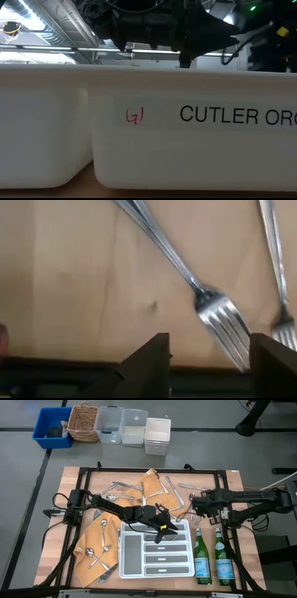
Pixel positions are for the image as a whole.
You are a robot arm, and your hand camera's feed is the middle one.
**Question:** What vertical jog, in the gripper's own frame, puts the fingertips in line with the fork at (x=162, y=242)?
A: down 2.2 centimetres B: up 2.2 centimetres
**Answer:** B

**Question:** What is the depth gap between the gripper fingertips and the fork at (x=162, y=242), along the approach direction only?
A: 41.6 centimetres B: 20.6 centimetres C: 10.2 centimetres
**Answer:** C

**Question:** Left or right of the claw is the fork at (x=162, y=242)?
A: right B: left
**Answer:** B

